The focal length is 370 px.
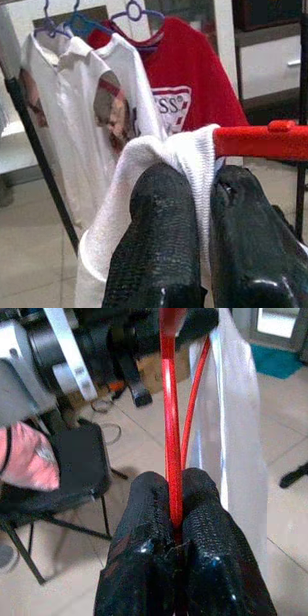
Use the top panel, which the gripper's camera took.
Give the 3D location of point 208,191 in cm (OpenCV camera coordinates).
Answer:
(1.2, 0.8, 8.0)

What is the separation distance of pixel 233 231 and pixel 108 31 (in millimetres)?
690

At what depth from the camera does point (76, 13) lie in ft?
2.469

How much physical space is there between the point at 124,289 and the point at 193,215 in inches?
0.81

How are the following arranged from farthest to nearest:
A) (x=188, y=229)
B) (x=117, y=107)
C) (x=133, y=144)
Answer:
(x=117, y=107), (x=133, y=144), (x=188, y=229)

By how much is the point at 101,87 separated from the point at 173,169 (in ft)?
2.100

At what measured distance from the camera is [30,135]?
829 millimetres

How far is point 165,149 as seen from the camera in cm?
8.9

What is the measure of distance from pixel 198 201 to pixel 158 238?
1.8cm

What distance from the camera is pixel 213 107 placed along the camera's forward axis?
0.755 meters

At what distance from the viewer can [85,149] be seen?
82.6cm

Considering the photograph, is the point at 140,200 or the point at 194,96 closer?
the point at 140,200

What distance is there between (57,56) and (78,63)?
0.086 meters

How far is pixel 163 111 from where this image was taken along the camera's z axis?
2.647ft

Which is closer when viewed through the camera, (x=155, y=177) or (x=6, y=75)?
(x=155, y=177)

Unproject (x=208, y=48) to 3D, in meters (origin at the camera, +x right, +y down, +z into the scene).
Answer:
(0.105, -0.204, 0.702)

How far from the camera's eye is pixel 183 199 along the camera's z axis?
0.243 ft

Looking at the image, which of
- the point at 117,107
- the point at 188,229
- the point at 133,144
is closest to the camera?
the point at 188,229

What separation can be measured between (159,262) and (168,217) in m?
0.010

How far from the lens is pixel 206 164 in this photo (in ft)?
0.273

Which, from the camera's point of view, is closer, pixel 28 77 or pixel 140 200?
pixel 140 200

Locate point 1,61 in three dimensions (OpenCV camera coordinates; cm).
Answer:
(-31.2, -18.9, 75.8)

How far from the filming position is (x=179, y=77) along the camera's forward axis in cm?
76.0
